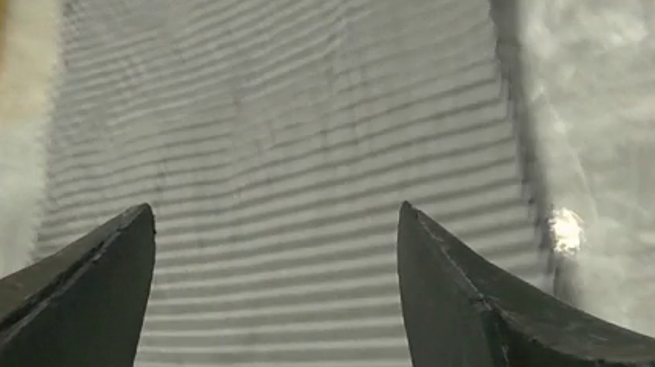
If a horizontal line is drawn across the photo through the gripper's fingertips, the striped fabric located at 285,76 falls above it.
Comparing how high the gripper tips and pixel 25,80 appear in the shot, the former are lower.
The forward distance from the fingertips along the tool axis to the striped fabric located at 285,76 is 7.8 inches.
